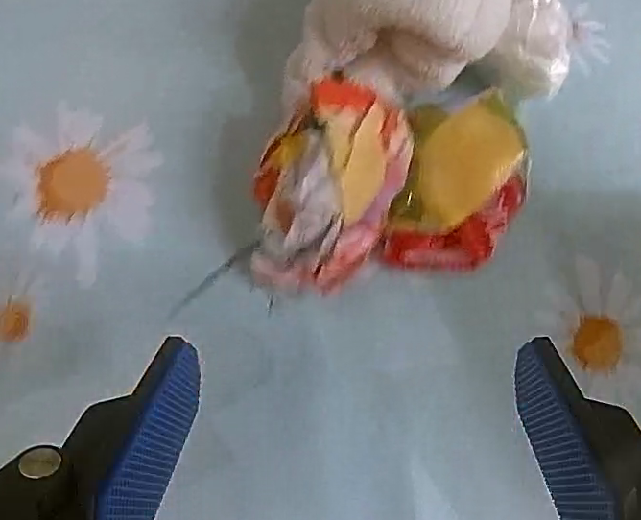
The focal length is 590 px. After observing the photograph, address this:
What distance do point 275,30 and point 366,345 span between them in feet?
0.417

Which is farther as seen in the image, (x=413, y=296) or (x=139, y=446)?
(x=413, y=296)

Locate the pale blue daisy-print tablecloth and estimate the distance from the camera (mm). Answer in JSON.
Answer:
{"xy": [408, 519], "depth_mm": 175}

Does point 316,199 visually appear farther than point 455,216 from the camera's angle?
No

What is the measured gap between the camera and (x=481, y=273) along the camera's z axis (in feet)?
0.667

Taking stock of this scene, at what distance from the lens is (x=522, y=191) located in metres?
0.197

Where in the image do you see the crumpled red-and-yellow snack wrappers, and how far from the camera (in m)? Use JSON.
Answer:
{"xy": [379, 193], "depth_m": 0.166}

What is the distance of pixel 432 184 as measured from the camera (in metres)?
0.191

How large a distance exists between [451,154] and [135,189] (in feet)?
0.354

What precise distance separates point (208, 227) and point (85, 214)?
43 mm

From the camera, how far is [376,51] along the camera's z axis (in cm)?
18.3

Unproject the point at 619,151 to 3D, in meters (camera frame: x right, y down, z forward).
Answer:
(0.128, -0.045, 0.228)

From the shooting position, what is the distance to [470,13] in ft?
0.510

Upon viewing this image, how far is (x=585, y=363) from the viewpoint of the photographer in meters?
0.198

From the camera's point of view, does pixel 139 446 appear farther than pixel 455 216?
No

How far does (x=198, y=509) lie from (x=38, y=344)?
7.2 cm

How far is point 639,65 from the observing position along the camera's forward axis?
0.246m

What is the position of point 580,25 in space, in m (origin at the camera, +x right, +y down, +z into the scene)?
(0.123, -0.110, 0.247)

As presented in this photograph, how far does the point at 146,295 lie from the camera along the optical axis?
0.186 m
